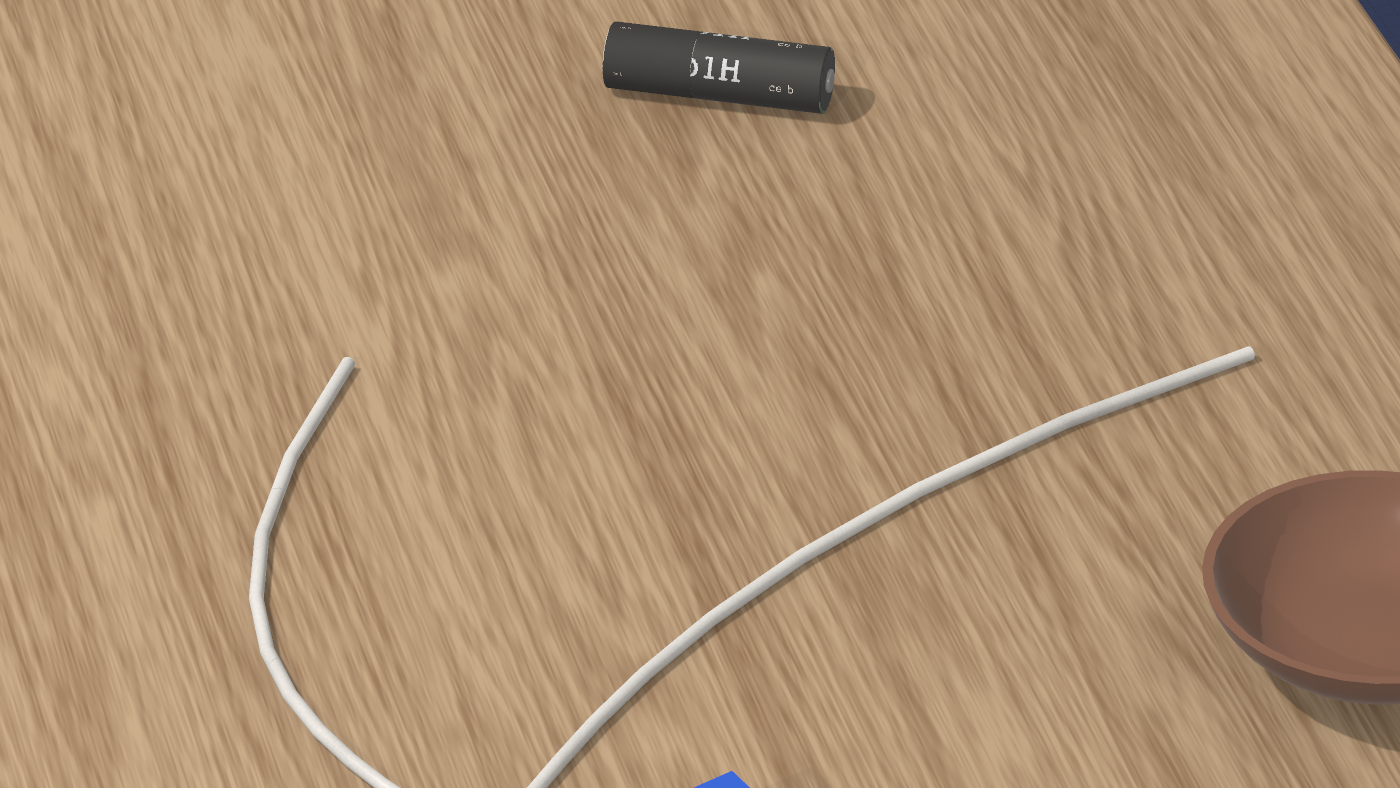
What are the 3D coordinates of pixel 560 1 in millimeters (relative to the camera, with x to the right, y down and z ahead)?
(-45, -126, 1905)

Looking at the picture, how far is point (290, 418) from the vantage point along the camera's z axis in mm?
1725

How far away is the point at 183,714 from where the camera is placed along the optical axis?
63.62 inches

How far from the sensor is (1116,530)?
1672 millimetres

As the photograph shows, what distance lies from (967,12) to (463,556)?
31.8 cm

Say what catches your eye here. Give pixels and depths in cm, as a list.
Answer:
- battery (719,67): 184.1 cm

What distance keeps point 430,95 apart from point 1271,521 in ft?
1.152

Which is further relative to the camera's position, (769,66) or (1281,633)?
(769,66)

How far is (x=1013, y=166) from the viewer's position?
1.822 m

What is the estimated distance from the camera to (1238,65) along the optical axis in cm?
186.4

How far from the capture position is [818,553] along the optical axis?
5.458ft

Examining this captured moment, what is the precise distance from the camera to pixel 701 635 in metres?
1.635

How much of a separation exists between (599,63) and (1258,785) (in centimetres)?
40.3

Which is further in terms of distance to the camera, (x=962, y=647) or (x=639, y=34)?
(x=639, y=34)

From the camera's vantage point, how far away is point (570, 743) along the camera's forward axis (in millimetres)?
1595

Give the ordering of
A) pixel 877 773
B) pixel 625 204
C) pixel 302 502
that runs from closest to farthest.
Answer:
pixel 877 773 → pixel 302 502 → pixel 625 204

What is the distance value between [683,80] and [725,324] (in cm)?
11.7

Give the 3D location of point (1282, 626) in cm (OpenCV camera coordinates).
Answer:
(16.0, 6.4, 162.8)
